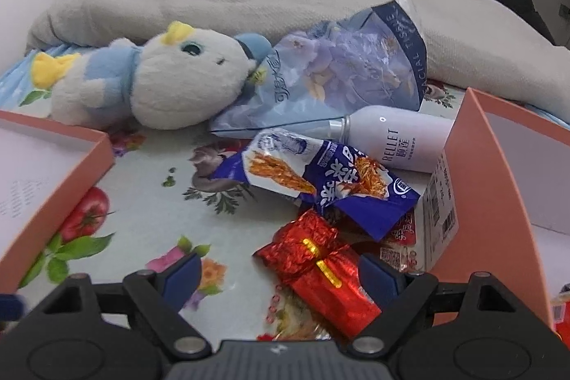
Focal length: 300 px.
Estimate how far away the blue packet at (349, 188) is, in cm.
22.8
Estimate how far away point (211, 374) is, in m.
0.046
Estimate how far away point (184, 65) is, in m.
0.256
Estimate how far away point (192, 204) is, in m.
0.248
